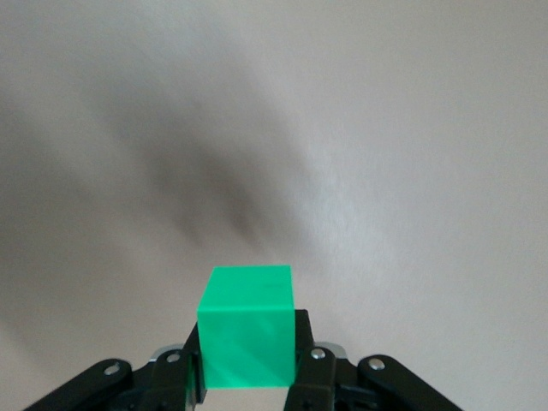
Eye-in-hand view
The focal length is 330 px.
What's the distance to the green cube located at [247, 327] from the camera position (centimeters)?
Answer:
about 12.0 cm
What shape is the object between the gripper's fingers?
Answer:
It is shaped like a cube.
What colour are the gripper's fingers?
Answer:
The gripper's fingers are black.
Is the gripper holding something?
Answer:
Yes, the gripper is holding a block.
